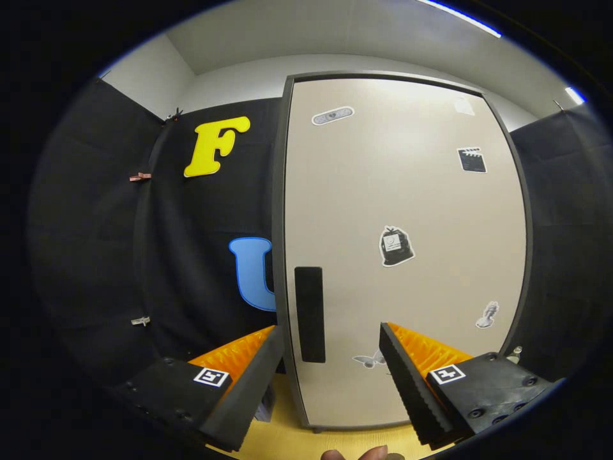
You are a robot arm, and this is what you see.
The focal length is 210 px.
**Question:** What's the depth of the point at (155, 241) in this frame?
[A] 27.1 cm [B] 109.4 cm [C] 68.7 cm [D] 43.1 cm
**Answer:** [C] 68.7 cm

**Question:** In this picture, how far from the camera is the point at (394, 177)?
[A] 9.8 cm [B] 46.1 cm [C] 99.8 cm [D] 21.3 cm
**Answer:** [D] 21.3 cm

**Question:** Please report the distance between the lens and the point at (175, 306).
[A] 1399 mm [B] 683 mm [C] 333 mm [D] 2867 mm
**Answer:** [B] 683 mm

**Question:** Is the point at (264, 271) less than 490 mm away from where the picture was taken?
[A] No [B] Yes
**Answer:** [A] No

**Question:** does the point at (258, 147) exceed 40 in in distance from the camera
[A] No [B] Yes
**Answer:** [A] No

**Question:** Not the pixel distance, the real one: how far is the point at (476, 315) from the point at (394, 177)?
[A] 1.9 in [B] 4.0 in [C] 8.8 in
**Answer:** [C] 8.8 in

